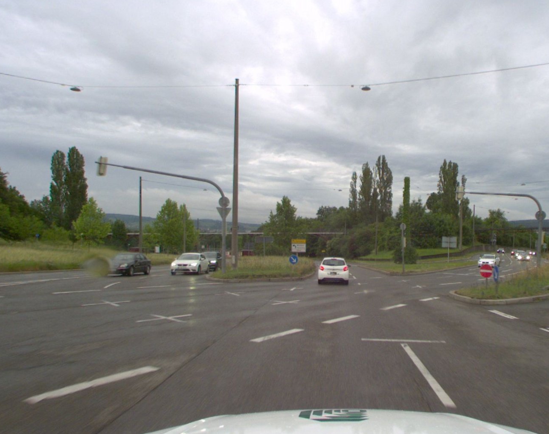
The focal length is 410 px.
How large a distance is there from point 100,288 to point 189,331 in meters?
10.1

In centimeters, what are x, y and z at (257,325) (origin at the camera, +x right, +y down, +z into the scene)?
(-32, 236, 899)

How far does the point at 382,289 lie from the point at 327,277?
3.35 m

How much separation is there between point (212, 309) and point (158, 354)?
536cm

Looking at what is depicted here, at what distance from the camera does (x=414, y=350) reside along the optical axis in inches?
249

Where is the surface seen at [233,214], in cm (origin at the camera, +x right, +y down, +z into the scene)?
(-245, -7, 2680)

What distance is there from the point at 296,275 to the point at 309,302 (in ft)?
39.2

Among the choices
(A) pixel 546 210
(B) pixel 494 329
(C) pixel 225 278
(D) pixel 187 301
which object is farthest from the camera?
(A) pixel 546 210

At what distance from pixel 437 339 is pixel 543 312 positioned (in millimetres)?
5373

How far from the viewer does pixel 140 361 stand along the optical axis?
6025mm

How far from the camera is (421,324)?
28.6ft

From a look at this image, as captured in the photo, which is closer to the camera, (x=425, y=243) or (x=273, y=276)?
(x=273, y=276)

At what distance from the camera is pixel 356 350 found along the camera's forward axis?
6431 millimetres

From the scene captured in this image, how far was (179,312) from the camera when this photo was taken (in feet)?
36.3

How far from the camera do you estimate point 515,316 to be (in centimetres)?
990

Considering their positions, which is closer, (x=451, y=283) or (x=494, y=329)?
(x=494, y=329)

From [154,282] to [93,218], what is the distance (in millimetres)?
33284

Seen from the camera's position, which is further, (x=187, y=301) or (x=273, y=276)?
(x=273, y=276)

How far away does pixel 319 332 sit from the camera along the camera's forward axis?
807 cm

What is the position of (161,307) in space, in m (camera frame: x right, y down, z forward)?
(-3.03, 2.50, 11.72)

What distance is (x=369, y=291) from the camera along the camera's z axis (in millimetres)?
17849

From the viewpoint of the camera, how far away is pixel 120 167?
75.7 ft

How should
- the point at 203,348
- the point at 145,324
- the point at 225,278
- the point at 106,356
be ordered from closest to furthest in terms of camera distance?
the point at 106,356
the point at 203,348
the point at 145,324
the point at 225,278
